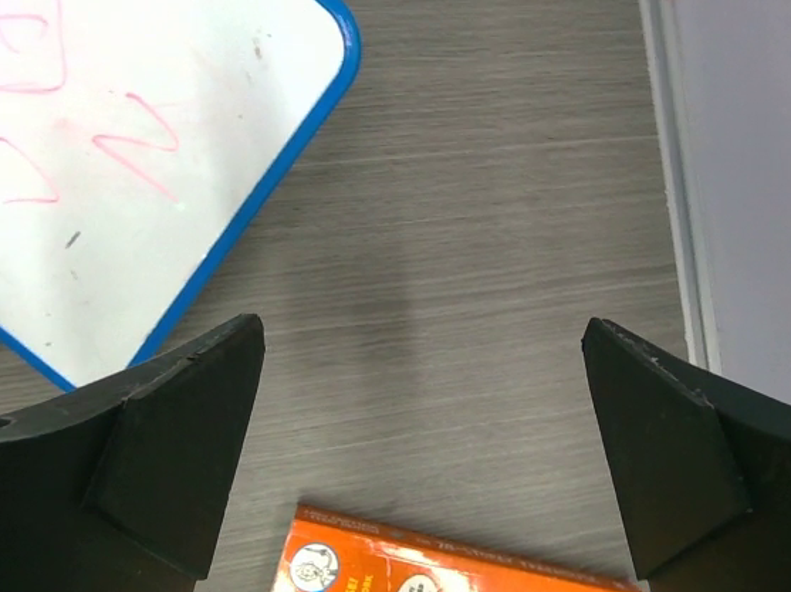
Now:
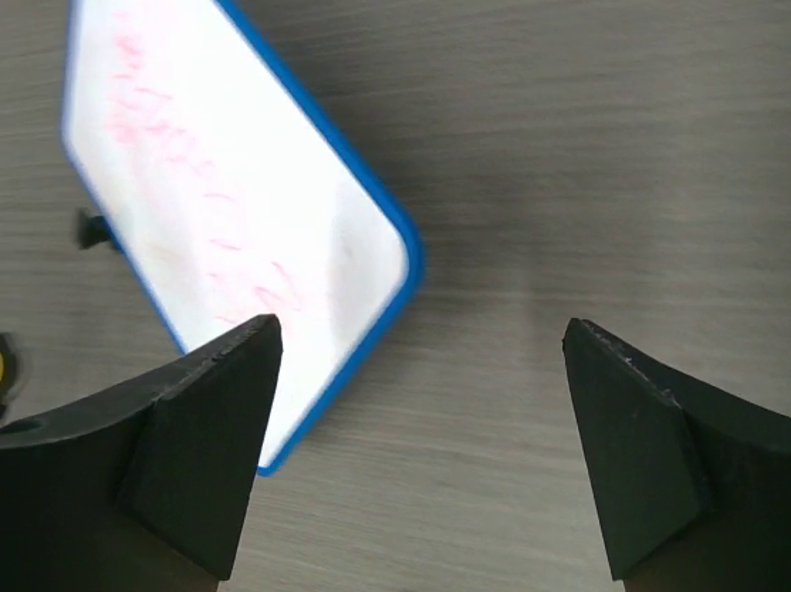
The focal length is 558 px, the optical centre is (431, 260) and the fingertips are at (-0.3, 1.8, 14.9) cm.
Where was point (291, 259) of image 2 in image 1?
[156, 83]
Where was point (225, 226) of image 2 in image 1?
[30, 61]
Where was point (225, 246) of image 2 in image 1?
[28, 91]
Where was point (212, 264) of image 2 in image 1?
[1, 124]
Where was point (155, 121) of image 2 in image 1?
out of view
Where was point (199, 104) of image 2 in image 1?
out of view
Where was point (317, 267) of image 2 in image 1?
[205, 84]
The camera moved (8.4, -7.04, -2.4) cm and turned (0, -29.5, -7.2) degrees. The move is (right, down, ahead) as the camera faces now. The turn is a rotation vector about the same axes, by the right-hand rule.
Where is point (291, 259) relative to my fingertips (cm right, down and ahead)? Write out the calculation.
Same point in image 1: (156, 83)
Lens distortion: small
Without the rotation = (156, 83) rotated by (0, 29.5, 7.2) degrees = (484, 87)
Shift in x = 484 − 291 = 193 px
Pixels from centre = 484 − 431 = 53 px
Depth = (focal length × move right − pixels from centre × move ahead) ÷ shift = (558 × 8.4 − 53 × (-2.4)) ÷ 193 = (4687.2 − (-127.2)) ÷ 193 = 4814.4 ÷ 193 = 24.9 cm
Right of the camera = (x − centre x) × depth ÷ focal length = (291 − 431) × 24.9 ÷ 558 = -6.2 cm
Down from the camera = (y − centre y) × depth ÷ focal length = (259 − 260) × 24.9 ÷ 558 = 0.0 cm
Offset = (right, down, depth) − fingertips = (-6.2, 0.0, 24.9) − (-0.3, 1.8, 14.9) = (-5.9, -1.8, 10.0) cm
Between the fingers? no
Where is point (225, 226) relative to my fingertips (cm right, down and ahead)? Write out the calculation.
Same point in image 1: (30, 61)
Lens distortion: small
Without the rotation = (30, 61) rotated by (0, 29.5, 7.2) degrees = (391, 72)
Shift in x = 391 − 225 = 166 px
Pixels from centre = 391 − 431 = -40 px
Depth = (focal length × move right − pixels from centre × move ahead) ÷ shift = (558 × 8.4 − (-40) × (-2.4)) ÷ 166 = (4687.2 − 96) ÷ 166 = 4591.2 ÷ 166 = 27.7 cm
Right of the camera = (x − centre x) × depth ÷ focal length = (225 − 431) × 27.7 ÷ 558 = -10.2 cm
Down from the camera = (y − centre y) × depth ÷ focal length = (226 − 260) × 27.7 ÷ 558 = -1.7 cm
Offset = (right, down, depth) − fingertips = (-10.2, -1.7, 27.7) − (-0.3, 1.8, 14.9) = (-9.9, -3.5, 12.8) cm
Between the fingers? no
